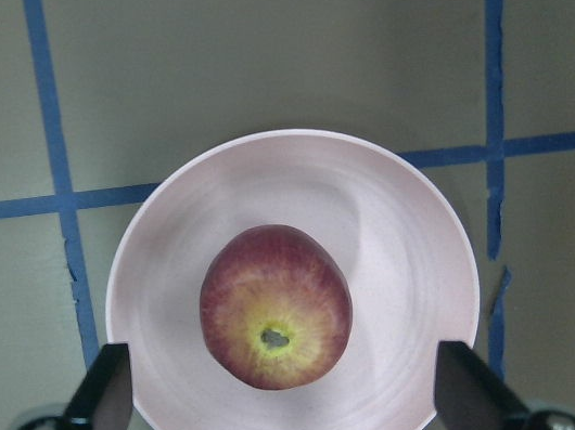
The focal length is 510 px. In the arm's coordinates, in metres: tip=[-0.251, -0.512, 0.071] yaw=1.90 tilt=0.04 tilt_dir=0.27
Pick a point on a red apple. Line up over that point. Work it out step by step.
Red apple: pixel (276, 304)
Where the gripper would land: (275, 289)
Gap right in the image ≈ 0.000 m
Gap up in the image ≈ -0.006 m
Image right, in the arm's axes = (cos(yaw), sin(yaw)) = (cos(1.90), sin(1.90)) = (-0.323, 0.946)
Image up, in the arm's axes = (-sin(yaw), cos(yaw)) = (-0.946, -0.323)
Move = gap right * image right + gap up * image up = 0.000 * (-0.323, 0.946) + (-0.006) * (-0.946, -0.323) = (0.006, 0.002) m
Target = tip + move = (-0.251, -0.512) + (0.006, 0.002) = (-0.245, -0.510) m
Distance to move = sqrt(0.006^2 + 0.002^2) = 0.006 m
Lined up before moving (within 0.02 m)? 0.006 < 0.02, so yes
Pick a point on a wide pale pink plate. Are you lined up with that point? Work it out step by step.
Wide pale pink plate: pixel (394, 235)
Where the gripper would land: (275, 289)
Gap right in the image ≈ 0.066 m
Gap up in the image ≈ 0.006 m
Image right, in the arm's axes = (cos(yaw), sin(yaw)) = (cos(1.90), sin(1.90)) = (-0.323, 0.946)
Image up, in the arm's axes = (-sin(yaw), cos(yaw)) = (-0.946, -0.323)
Move = gap right * image right + gap up * image up = 0.066 * (-0.323, 0.946) + 0.006 * (-0.946, -0.323) = (-0.027, 0.060) m
Target = tip + move = (-0.251, -0.512) + (-0.027, 0.060) = (-0.278, -0.452) m
Distance to move = sqrt((-0.027)^2 + 0.060^2) = 0.066 m
Lined up (within 0.02 m)? 0.066 >= 0.02, so no
